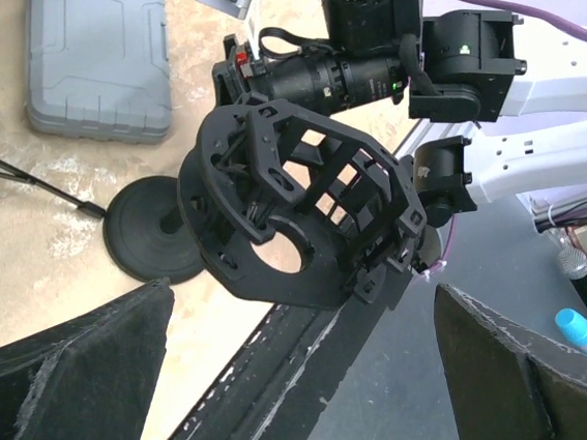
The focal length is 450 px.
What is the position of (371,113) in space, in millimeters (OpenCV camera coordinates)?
(116, -158, 652)

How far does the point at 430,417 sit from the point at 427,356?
0.239 feet

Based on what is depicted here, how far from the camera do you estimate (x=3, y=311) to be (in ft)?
1.221

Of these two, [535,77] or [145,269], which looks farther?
[145,269]

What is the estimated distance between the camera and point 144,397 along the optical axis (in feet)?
0.416

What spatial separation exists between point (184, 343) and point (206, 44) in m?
0.347

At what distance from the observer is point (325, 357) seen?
1.615 ft

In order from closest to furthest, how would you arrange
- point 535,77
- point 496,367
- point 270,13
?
1. point 496,367
2. point 535,77
3. point 270,13

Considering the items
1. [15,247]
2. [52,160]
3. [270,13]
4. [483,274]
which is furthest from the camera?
[483,274]

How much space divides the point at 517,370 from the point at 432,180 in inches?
16.60

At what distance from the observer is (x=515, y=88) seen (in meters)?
0.319

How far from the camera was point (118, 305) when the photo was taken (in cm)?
11.8

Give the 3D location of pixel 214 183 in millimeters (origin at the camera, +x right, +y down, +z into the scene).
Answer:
(-29, -14, 169)

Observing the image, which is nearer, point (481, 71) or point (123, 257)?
point (481, 71)

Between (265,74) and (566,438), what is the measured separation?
1.005 feet

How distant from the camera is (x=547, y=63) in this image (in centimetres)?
31.2

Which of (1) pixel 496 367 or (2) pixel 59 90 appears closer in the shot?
(1) pixel 496 367

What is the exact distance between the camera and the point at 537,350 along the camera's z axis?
0.086 meters

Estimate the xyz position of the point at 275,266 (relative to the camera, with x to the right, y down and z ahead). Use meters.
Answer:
(-0.019, 0.052, 0.503)

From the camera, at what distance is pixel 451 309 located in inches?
4.87

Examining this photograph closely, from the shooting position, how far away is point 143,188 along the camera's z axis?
0.442 metres

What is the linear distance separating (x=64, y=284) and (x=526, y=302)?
2.140 feet

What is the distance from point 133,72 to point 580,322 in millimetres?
736
